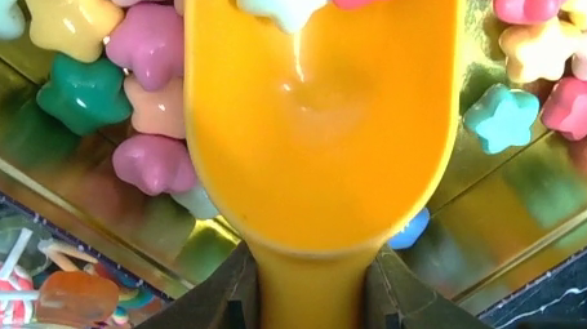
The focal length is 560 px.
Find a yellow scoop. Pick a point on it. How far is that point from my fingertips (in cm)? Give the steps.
Where the fingertips would meet: at (313, 244), depth ≈ 14.9 cm
Yellow scoop: at (321, 105), depth ≈ 13.9 cm
Ahead = object depth − fingertip depth = 13.9 − 14.9 = -1.0 cm
Right of the fingertips ≈ 0.2 cm
Down from the fingertips ≈ -3.6 cm
Straight-line distance = √(ahead² + right² + down²) = √((-1.0)² + 0.2² + (-3.6)²) = 3.7 cm
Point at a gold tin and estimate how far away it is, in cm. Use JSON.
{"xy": [530, 201], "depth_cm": 19.1}
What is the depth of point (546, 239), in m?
0.179
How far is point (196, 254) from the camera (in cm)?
17.2
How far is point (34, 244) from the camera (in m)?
0.169
